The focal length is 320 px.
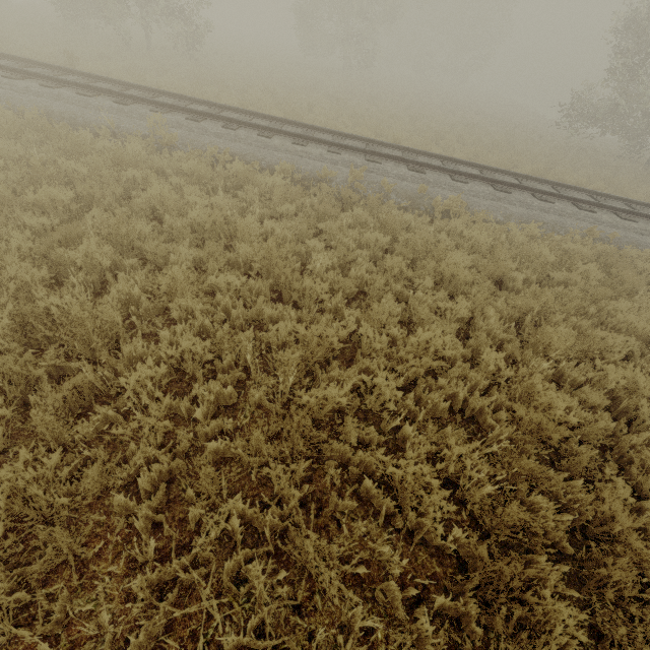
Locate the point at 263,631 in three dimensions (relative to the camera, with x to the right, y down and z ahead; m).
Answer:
(-0.47, 2.32, 2.47)

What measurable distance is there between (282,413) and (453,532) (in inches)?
82.2

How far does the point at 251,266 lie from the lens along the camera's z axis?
5633 millimetres

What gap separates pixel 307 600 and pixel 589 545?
298 cm

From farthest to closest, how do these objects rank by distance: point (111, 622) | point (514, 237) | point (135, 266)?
point (514, 237)
point (135, 266)
point (111, 622)

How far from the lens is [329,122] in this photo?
13.5 metres

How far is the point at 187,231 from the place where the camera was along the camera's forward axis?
18.6ft

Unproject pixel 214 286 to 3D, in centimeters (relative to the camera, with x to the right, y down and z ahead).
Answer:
(-169, -58, 497)

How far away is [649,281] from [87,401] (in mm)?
11679

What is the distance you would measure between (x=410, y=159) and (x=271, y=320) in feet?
26.7

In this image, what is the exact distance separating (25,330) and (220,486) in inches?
124

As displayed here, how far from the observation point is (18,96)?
8.95 meters

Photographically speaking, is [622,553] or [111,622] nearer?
[111,622]

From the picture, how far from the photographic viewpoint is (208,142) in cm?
901

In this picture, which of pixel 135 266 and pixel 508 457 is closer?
pixel 508 457

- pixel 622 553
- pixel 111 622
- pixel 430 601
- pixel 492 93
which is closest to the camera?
pixel 111 622

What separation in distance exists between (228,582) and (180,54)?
29375 millimetres

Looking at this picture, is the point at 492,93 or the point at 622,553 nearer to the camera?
the point at 622,553

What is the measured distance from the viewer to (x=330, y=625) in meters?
2.56

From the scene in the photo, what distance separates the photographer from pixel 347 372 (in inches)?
159

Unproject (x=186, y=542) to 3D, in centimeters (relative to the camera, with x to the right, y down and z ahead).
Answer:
(-119, 186, 278)

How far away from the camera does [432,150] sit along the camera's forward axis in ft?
44.0

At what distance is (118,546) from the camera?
2.68m
